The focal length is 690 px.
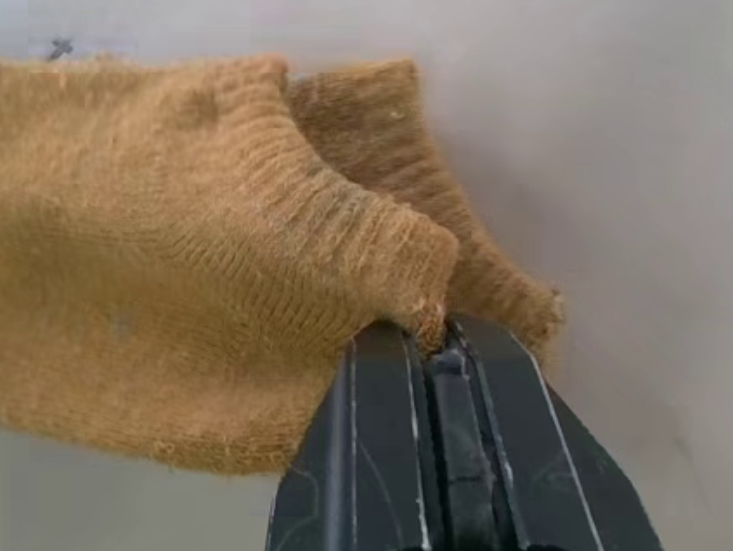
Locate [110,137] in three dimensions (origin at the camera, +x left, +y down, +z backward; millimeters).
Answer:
(46, -25, -120)

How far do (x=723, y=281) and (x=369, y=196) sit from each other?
7.9 cm

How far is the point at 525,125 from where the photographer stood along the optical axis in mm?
149

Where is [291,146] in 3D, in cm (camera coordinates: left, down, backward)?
(1.1, -2.0, -10.3)

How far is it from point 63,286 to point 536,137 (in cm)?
10.0

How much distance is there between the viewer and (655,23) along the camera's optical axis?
0.15 metres

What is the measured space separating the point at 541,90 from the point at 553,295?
2.34 inches

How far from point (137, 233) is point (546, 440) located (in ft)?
0.24

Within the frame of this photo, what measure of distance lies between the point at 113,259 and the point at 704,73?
0.412 ft

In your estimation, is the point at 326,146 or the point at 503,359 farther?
the point at 326,146

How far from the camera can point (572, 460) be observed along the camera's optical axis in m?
0.06

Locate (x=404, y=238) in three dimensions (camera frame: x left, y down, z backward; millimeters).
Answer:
(-5, -5, -91)

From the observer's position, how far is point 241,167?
0.341 feet

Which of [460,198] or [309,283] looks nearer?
[309,283]

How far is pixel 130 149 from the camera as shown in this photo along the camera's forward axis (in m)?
0.12

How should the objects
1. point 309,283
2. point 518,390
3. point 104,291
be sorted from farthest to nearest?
1. point 104,291
2. point 309,283
3. point 518,390

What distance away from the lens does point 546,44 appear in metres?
0.15

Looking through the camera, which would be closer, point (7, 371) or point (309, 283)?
point (309, 283)

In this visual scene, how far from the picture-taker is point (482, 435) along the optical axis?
0.221 feet

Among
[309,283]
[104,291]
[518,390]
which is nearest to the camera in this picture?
[518,390]

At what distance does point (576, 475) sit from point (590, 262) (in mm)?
82

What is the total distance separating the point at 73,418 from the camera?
0.380 ft

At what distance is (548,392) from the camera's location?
71mm
